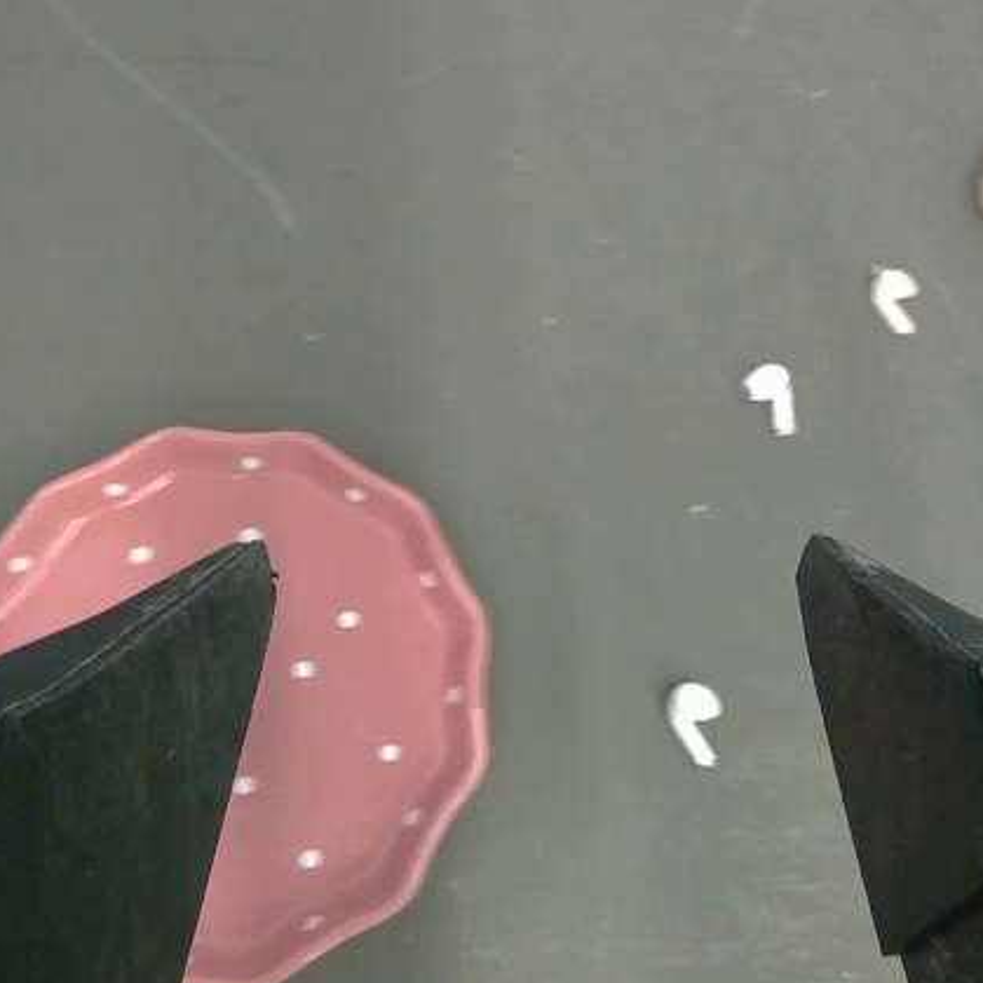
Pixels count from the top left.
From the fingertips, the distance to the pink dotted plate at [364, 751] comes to 21.6 centimetres.
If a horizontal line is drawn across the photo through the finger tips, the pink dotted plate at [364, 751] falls below it.
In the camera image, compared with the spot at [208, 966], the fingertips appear higher.
